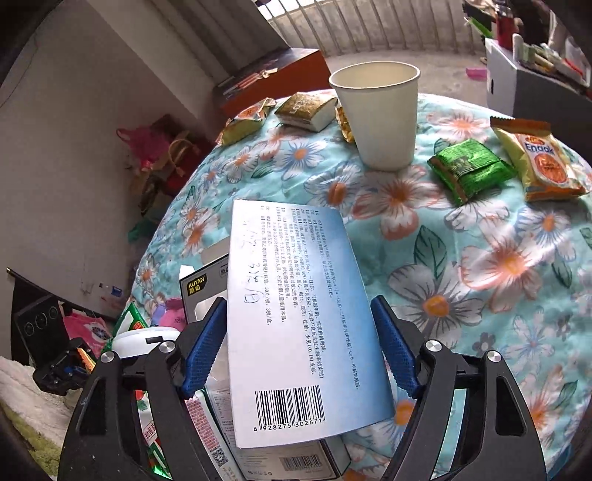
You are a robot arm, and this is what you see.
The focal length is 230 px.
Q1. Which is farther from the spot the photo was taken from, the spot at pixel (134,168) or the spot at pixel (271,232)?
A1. the spot at pixel (134,168)

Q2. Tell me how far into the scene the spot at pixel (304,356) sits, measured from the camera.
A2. 8.6 cm

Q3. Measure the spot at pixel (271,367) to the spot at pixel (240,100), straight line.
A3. 85.8 cm

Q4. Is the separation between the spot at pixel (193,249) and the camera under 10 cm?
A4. no

